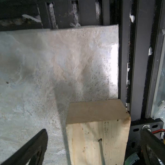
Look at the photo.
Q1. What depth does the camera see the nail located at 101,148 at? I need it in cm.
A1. 12.1

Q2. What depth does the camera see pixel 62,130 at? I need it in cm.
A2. 16.7

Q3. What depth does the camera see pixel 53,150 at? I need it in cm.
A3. 18.3

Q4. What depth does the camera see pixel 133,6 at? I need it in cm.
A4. 10.5

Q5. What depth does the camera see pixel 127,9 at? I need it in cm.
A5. 10.5

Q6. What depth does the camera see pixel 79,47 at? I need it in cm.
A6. 12.1

